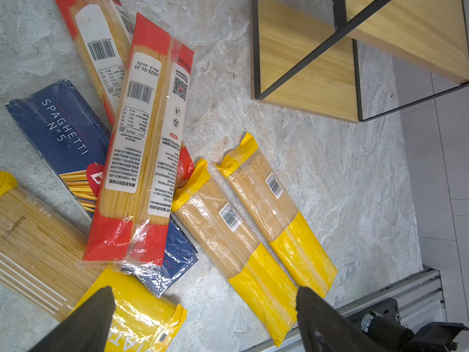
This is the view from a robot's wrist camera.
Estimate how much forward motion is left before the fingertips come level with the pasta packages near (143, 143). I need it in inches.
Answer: 6.8
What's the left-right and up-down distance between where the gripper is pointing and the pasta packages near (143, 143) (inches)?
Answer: left: 3.0, up: 0.4
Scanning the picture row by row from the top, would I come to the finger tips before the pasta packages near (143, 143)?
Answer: no
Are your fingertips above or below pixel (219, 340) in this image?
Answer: above
